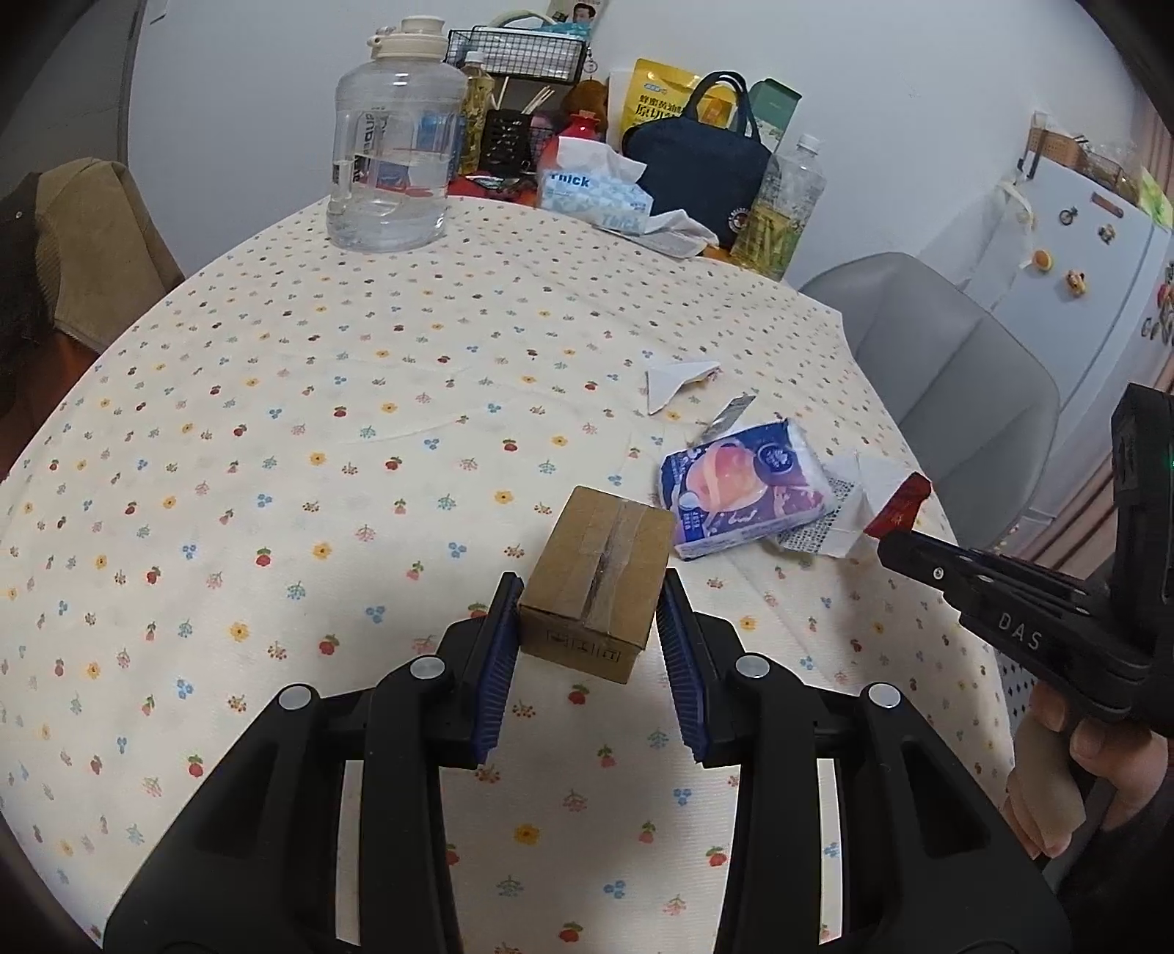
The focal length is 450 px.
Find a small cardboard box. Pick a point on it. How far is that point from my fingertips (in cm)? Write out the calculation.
Where the fingertips would meet: pixel (586, 587), depth ~ 13.1 cm
Small cardboard box: pixel (588, 597), depth ~ 10.5 cm
Forward = object depth - fingertip depth = 10.5 - 13.1 = -2.6 cm
Right of the fingertips ~ 0.1 cm
Down from the fingertips ~ -0.4 cm
Distance = sqrt(forward**2 + right**2 + down**2) = sqrt((-2.6)**2 + 0.1**2 + (-0.4)**2) = 2.6 cm
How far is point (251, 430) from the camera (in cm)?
17.7
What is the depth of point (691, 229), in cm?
58.0
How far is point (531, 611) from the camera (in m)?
0.10
